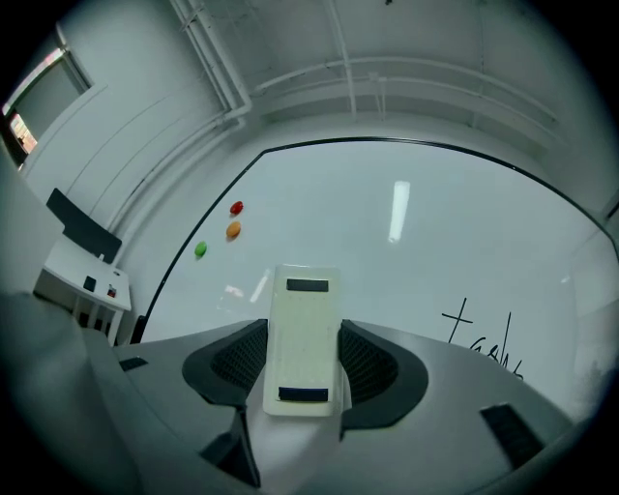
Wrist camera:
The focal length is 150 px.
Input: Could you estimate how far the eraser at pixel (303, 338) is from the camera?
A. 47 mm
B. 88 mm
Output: B
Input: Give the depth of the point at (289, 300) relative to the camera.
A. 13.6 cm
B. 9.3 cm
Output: B
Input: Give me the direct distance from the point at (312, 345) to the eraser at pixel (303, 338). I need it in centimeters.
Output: 0.8 cm.
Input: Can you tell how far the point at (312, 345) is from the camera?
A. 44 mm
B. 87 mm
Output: B
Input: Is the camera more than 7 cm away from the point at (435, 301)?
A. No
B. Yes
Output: B
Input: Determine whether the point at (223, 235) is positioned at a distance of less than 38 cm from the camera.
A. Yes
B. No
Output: A
